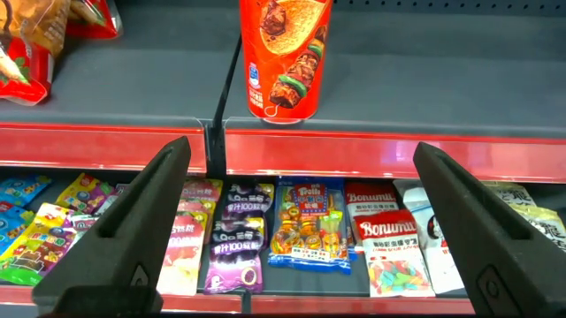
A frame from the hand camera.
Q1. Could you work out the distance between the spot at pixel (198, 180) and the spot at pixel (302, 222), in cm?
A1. 27.2

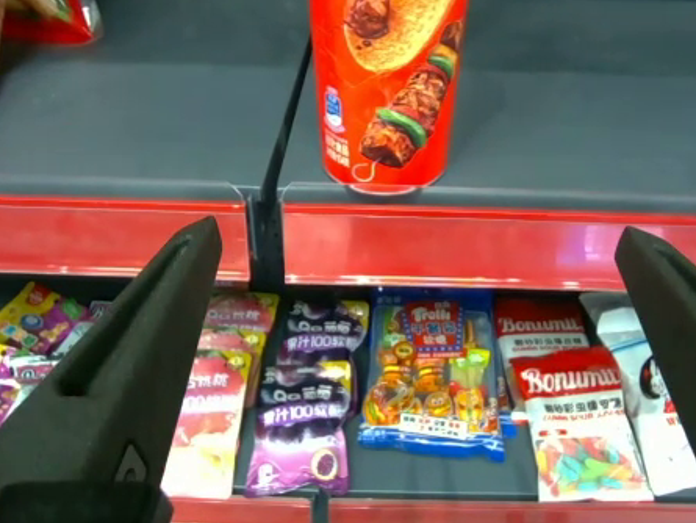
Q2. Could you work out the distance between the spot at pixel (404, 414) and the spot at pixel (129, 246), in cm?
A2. 39.4

